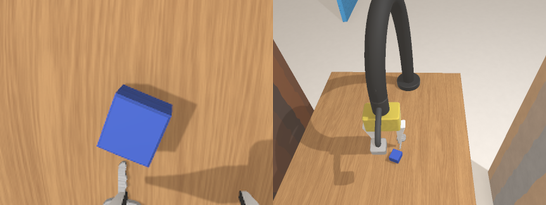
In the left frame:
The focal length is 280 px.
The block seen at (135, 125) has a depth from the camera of 13.6 centimeters.
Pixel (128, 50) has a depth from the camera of 14.8 centimeters.
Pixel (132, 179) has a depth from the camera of 16.9 centimeters.
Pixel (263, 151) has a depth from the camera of 15.2 centimeters.
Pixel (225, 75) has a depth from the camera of 14.3 centimeters.
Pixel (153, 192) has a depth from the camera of 17.0 centimeters.
